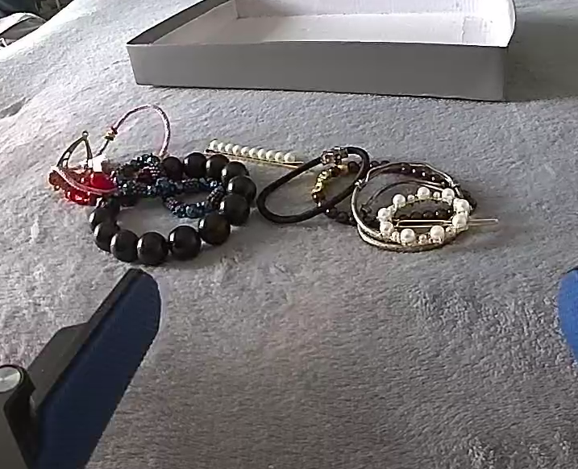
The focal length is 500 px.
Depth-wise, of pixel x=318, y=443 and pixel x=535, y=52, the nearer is pixel x=318, y=443.
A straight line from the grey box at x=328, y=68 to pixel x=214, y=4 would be 22.9 centimeters long.
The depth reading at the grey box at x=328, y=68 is 31.4 centimeters.
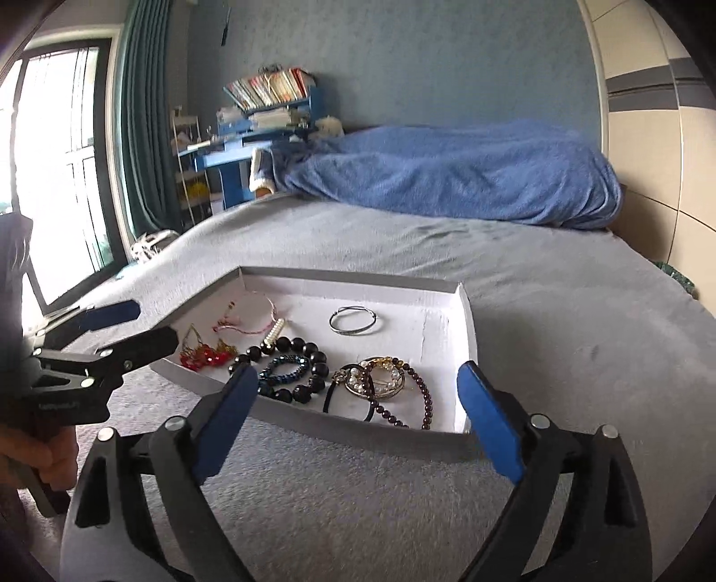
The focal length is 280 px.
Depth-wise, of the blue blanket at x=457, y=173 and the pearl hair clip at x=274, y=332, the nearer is the pearl hair clip.
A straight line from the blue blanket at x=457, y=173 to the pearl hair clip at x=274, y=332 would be 79.7 centimeters long.
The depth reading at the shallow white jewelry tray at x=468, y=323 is 22.5 centimeters.
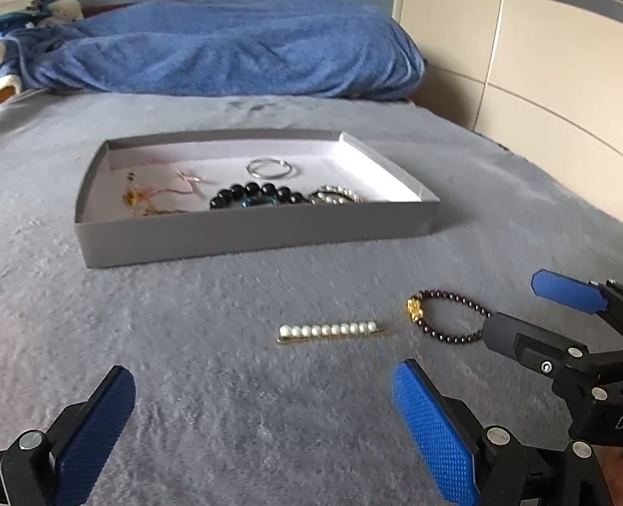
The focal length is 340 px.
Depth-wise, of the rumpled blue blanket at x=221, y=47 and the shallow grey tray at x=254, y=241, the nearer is the shallow grey tray.
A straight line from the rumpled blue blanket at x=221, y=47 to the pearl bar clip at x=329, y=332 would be 95.6 centimeters long.
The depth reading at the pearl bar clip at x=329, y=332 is 18.4 centimeters.
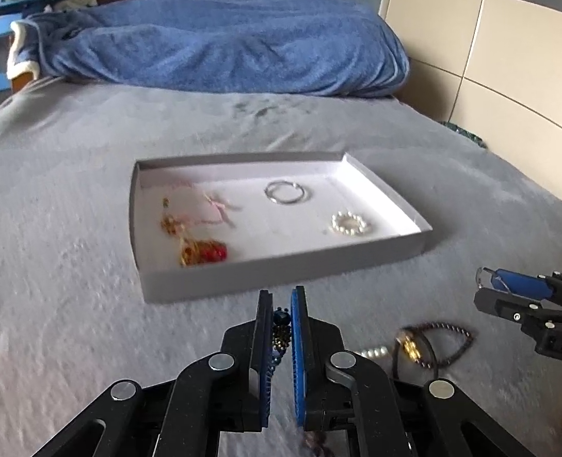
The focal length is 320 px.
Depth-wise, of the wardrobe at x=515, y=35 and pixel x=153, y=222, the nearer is pixel x=153, y=222.
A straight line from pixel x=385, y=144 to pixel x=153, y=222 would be 52.5 centimeters long.
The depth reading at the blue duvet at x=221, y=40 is 86.2 centimeters.
